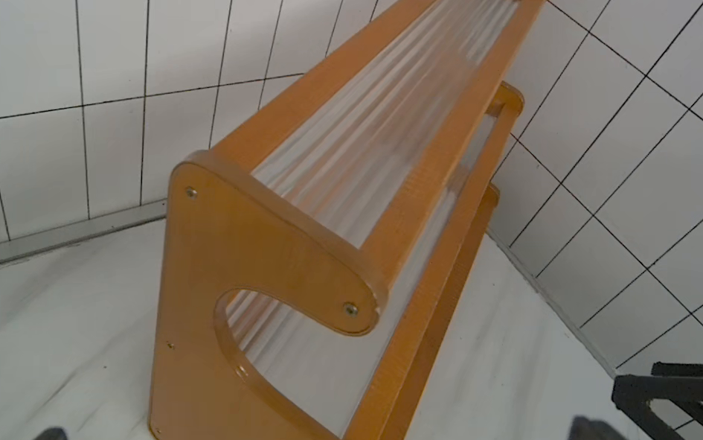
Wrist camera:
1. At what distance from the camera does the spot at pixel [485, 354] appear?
Around 0.596 metres.
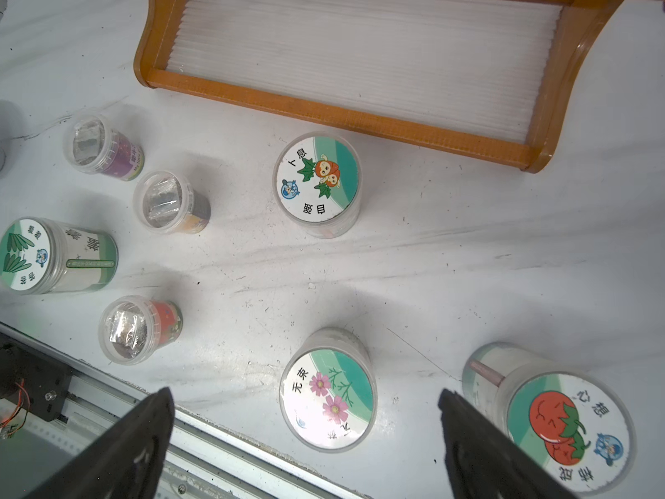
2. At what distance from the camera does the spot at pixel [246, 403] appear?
Around 0.324 metres.
